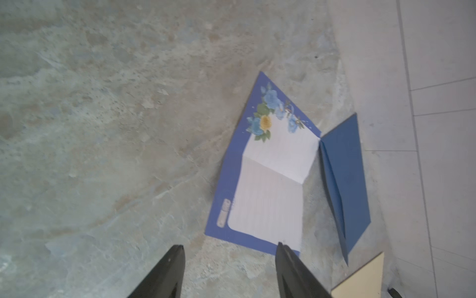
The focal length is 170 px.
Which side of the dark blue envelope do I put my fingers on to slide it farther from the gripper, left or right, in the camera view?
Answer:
Left.
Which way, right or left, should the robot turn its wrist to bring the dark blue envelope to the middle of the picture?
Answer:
Right.
